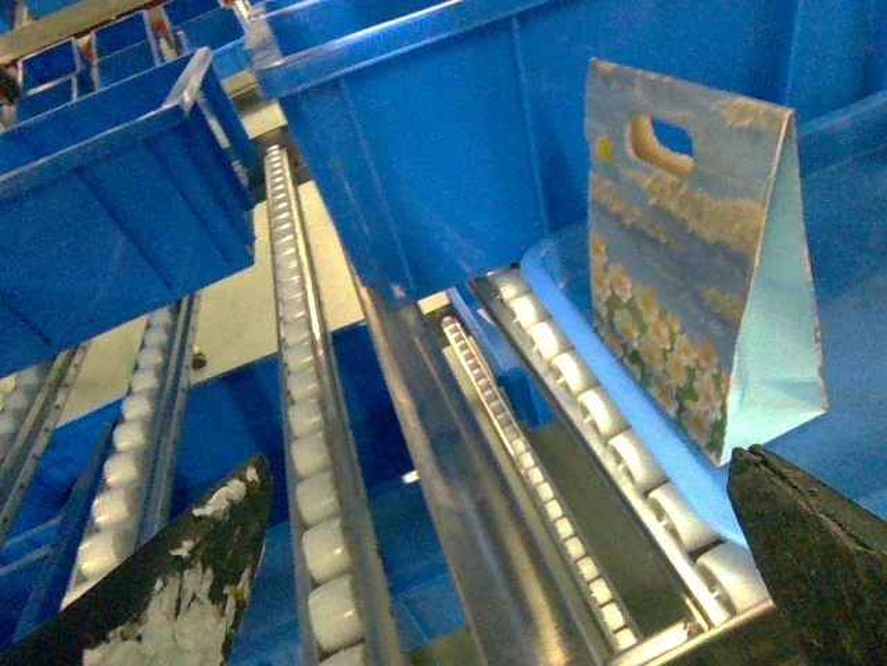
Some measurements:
find the forward offset of the flower gift bag from the fingertips along the tool axis
No need to be exact.
13 centimetres
Relative to the hand, does the flower gift bag fall on the left or right?
right
